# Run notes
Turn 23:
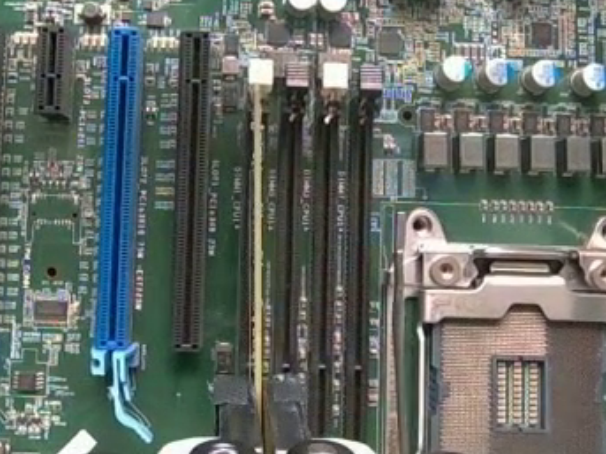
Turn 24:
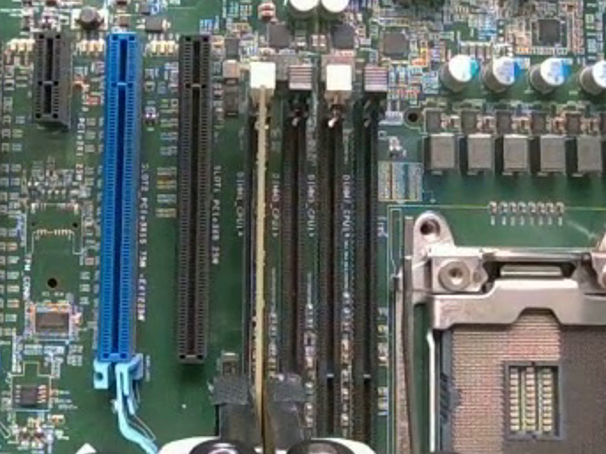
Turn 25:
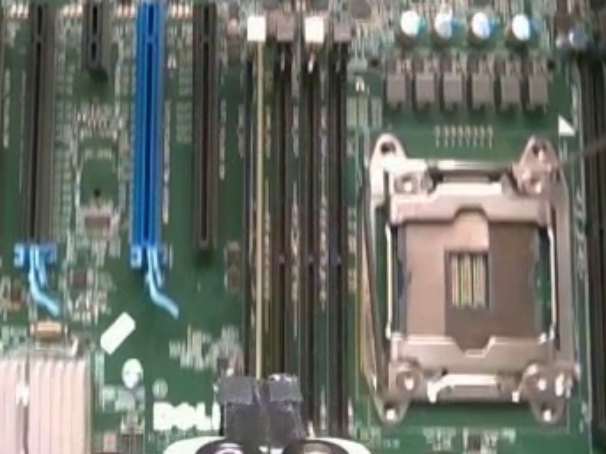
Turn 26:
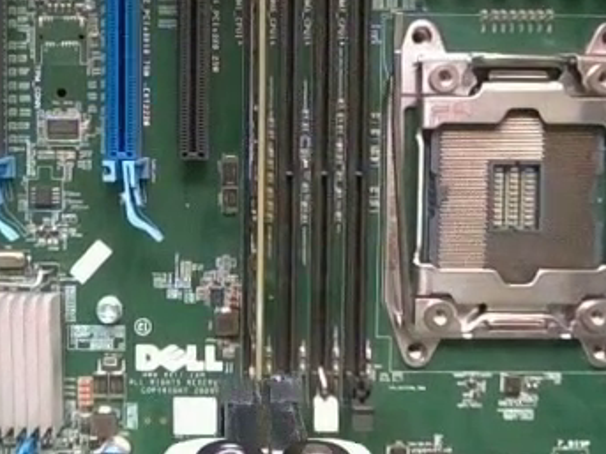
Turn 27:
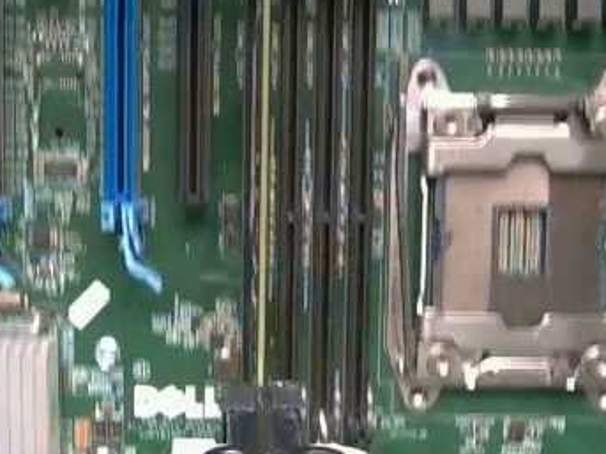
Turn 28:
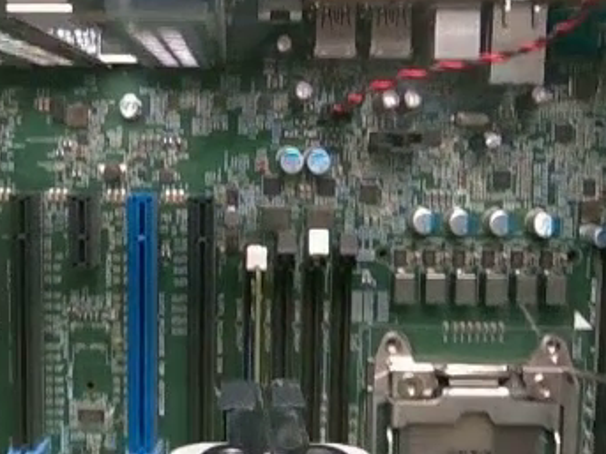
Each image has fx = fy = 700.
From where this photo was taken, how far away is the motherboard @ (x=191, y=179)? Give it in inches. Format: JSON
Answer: {"estimate_in": 9.5}
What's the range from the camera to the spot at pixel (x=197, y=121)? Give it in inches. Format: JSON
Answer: {"estimate_in": 9.4}
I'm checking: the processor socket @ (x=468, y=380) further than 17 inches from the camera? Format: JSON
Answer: {"estimate": false}
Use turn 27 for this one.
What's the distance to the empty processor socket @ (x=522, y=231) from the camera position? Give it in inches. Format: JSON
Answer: {"estimate_in": 8.3}
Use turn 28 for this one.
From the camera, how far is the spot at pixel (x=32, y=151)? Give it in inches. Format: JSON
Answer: {"estimate_in": 9.2}
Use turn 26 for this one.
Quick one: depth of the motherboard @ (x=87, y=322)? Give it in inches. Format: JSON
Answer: {"estimate_in": 8.2}
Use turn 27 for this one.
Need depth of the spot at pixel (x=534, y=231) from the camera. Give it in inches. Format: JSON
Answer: {"estimate_in": 8.3}
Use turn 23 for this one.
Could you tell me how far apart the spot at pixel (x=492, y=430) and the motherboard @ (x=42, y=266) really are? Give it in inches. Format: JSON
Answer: {"estimate_in": 5.4}
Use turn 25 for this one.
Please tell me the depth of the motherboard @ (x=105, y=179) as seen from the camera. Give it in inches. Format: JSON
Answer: {"estimate_in": 9.9}
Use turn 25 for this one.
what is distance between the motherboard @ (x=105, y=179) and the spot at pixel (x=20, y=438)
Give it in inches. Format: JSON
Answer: {"estimate_in": 3.8}
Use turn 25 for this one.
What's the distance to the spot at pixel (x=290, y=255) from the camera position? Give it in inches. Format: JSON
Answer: {"estimate_in": 10.0}
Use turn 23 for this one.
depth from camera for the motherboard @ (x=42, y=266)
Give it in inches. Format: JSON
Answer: {"estimate_in": 7.7}
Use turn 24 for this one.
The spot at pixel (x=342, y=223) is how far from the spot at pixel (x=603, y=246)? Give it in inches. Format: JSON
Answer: {"estimate_in": 3.0}
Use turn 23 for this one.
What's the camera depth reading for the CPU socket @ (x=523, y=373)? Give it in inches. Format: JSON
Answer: {"estimate_in": 8.3}
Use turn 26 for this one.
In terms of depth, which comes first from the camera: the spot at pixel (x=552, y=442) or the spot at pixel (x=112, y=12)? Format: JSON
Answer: {"estimate": "spot at pixel (x=112, y=12)"}
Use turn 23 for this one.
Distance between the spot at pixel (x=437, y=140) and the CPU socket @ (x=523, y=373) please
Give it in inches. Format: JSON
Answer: {"estimate_in": 2.8}
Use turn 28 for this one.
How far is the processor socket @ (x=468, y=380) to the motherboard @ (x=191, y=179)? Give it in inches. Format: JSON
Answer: {"estimate_in": 4.7}
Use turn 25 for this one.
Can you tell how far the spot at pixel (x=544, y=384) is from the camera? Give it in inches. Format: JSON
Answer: {"estimate_in": 10.3}
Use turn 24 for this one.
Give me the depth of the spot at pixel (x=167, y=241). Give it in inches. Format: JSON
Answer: {"estimate_in": 7.7}
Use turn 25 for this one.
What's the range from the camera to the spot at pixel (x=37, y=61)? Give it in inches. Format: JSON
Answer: {"estimate_in": 9.5}
